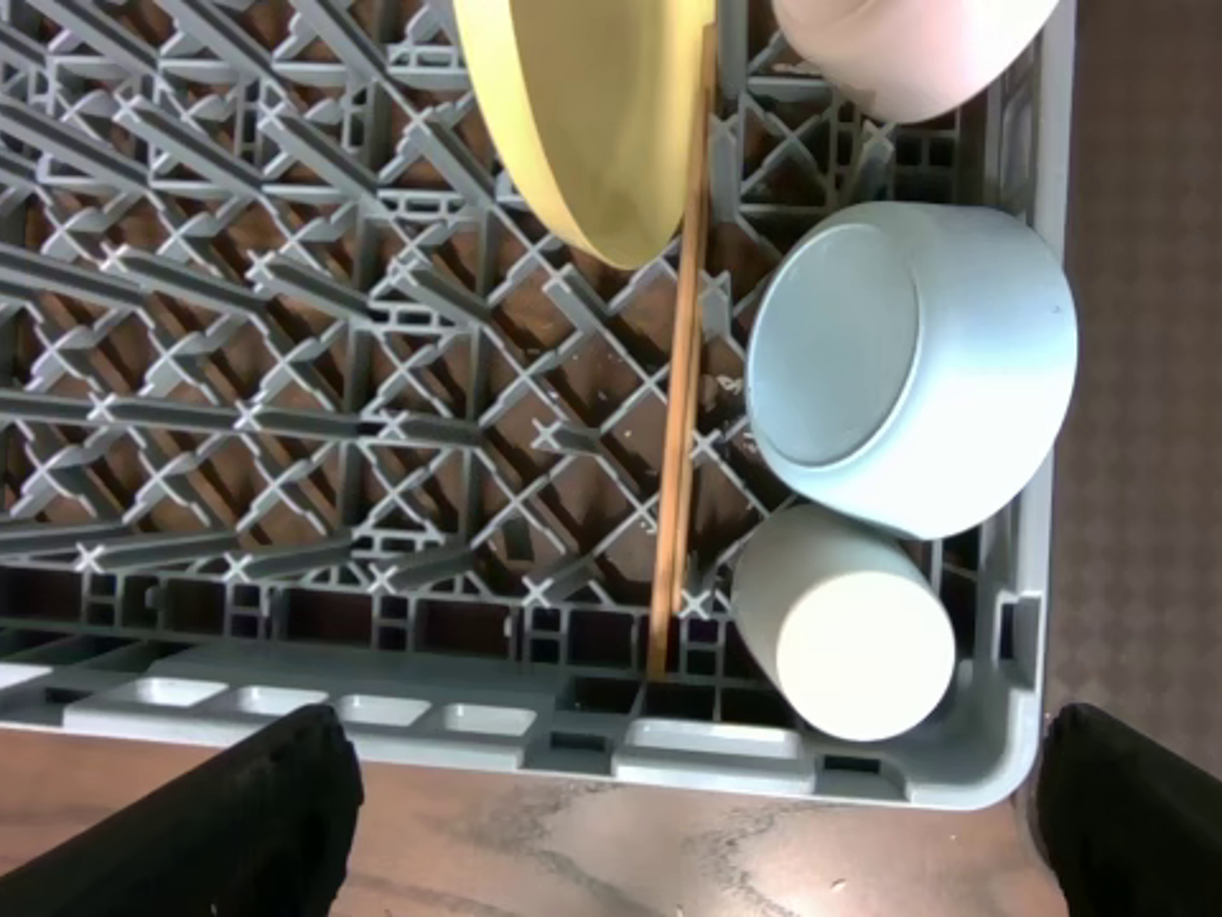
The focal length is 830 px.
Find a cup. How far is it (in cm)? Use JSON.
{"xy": [843, 648], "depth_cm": 26.2}
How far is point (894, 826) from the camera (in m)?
0.357
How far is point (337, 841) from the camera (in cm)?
10.3
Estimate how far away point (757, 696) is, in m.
0.347
